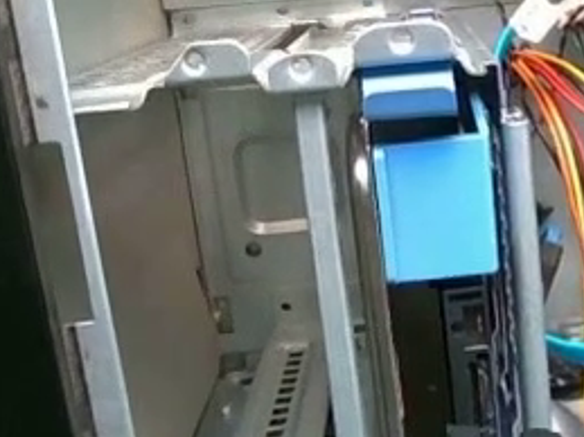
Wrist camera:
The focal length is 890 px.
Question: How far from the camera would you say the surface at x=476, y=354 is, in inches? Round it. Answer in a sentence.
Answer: The distance between the lens and the surface at x=476, y=354 is 7 in.

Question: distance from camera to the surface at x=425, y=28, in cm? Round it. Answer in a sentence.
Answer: In camera coordinates, the surface at x=425, y=28 has a depth of 15 cm.

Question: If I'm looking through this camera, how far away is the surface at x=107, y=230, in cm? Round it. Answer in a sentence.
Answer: The estimated depth of the surface at x=107, y=230 from the camera is 24 cm.

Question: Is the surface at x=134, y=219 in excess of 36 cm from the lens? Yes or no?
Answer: no

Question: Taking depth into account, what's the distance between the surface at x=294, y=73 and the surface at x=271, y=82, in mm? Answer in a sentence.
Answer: The estimated distance from the surface at x=271, y=82 to the surface at x=294, y=73 is 4 mm.

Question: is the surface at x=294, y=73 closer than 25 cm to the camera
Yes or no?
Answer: yes

